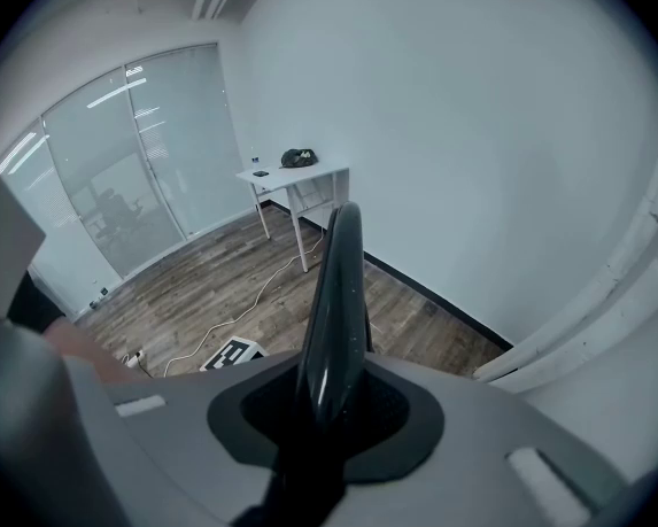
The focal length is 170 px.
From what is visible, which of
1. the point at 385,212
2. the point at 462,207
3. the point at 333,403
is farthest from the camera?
the point at 385,212

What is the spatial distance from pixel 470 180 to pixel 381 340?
1027 mm

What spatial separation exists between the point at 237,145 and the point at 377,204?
2.094m

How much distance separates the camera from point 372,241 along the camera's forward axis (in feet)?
4.559

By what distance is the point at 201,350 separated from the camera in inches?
40.61

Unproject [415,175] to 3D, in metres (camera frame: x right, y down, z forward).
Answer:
(0.489, -0.506, 0.862)

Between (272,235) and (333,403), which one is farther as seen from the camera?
(272,235)

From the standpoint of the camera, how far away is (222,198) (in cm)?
216.0

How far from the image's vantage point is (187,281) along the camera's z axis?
5.087 ft

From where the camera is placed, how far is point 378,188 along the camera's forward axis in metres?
1.098

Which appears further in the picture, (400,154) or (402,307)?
(402,307)

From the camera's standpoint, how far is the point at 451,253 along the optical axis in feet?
3.015

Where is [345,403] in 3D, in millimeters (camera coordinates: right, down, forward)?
(8, 70, 72)

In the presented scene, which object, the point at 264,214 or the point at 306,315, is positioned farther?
the point at 264,214

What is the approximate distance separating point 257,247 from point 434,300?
5.834 feet

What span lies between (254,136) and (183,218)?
1.460 meters

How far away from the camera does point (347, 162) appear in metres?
1.164

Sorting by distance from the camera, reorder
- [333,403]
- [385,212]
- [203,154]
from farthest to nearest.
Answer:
[203,154]
[385,212]
[333,403]

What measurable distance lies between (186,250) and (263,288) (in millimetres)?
1538

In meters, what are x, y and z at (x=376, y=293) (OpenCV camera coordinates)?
(0.359, 0.228, 1.281)

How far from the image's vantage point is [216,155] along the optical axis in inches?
71.38

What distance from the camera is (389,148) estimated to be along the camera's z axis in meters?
0.880

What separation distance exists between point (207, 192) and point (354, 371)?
2728 mm
